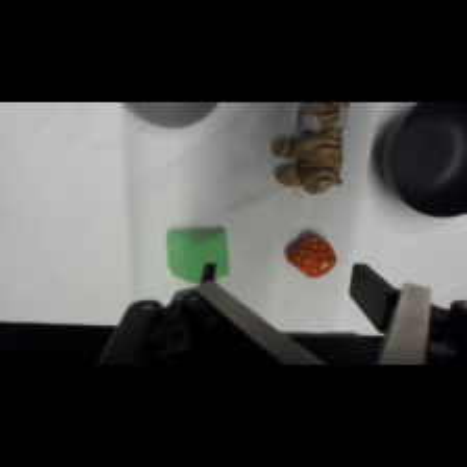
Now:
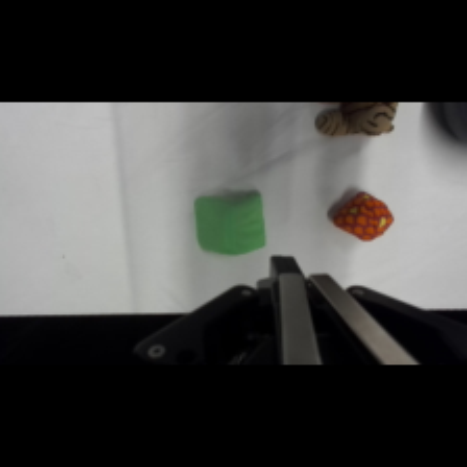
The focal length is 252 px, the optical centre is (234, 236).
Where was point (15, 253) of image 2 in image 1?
[5, 267]
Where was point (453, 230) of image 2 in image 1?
[394, 270]
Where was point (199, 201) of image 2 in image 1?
[170, 232]
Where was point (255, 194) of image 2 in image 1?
[220, 230]
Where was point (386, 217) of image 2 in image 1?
[329, 260]
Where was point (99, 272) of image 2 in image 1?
[79, 288]
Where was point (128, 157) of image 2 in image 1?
[110, 191]
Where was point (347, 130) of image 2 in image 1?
[300, 182]
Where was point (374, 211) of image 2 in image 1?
[318, 255]
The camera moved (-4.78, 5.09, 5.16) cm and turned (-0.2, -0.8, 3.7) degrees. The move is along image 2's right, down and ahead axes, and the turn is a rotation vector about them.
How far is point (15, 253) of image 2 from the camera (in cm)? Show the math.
Match in image 1: (5, 267)
Lens distortion: small
With the camera's turn undone = (5, 267) rotated by (0.2, 0.8, -3.7) degrees = (14, 280)
Disparity in y = 280 - 253 = 27 px
Pixels from centre = 280 - 236 = 44 px
Depth = (focal length * move down - pixels from centre * move ahead) / disparity = (252 * 5.09 - 44 * 5.16) / 27 = (1282.68 - 227.04) / 27 = 1055.64 / 27 = 39.1 cm
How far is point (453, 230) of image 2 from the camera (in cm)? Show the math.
Match in image 1: (394, 270)
Lens distortion: small
With the camera's turn undone = (394, 270) rotated by (0.2, 0.8, -3.7) degrees = (401, 259)
Disparity in x = 401 - 453 = -52 px
Pixels from centre = 401 - 234 = 167 px
Depth = (focal length * move right - pixels from centre * move ahead) / disparity = (252 * (-4.78) - 167 * 5.16) / (-52) = (-1204.56 - 861.72) / (-52) = -2066.28 / (-52) = 39.7 cm
